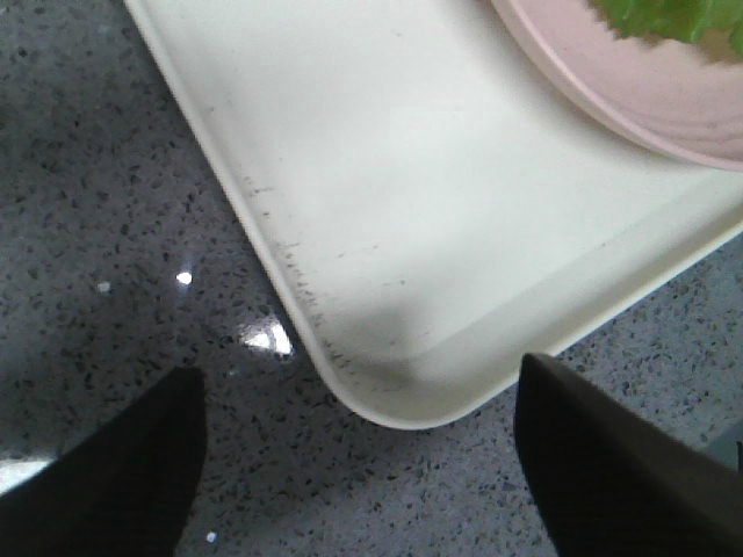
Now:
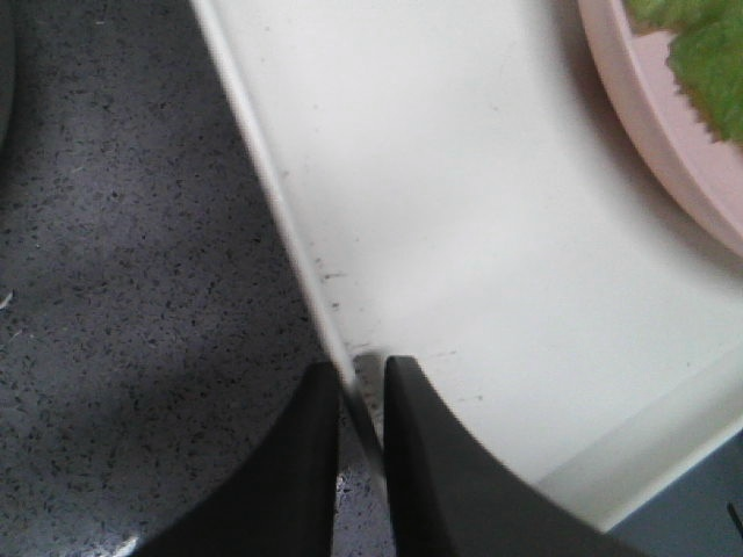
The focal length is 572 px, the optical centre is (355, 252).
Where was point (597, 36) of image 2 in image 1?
out of view
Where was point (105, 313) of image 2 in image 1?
[24, 248]
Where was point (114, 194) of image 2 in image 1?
[20, 51]
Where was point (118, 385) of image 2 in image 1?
[57, 355]
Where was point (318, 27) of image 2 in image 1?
out of view
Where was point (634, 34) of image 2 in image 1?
out of view
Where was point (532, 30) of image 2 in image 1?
out of view
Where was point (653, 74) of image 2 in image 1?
out of view
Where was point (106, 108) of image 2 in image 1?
out of view
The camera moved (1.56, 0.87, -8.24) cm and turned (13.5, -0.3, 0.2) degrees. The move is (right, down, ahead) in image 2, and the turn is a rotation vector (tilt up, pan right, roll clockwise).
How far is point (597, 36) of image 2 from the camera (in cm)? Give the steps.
Same point in image 1: out of view, so can't triangulate
Depth ≈ 14.6 cm
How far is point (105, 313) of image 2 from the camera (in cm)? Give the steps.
Same point in image 1: (24, 248)
Lens distortion: small
Without the rotation = (24, 248) rotated by (-13.5, 0.3, -0.2) degrees = (19, 386)
Disparity in x = 19 − 105 = -86 px
Pixels from centre = 19 − 355 = -336 px
Depth = (focal length × move right − pixels from centre × move ahead) / disparity = (572 × 1.56 − (-336) × (-8.24)) / (-86) = (892.32 − 2768.64) / (-86) = -1876.32 / (-86) = 21.8 cm
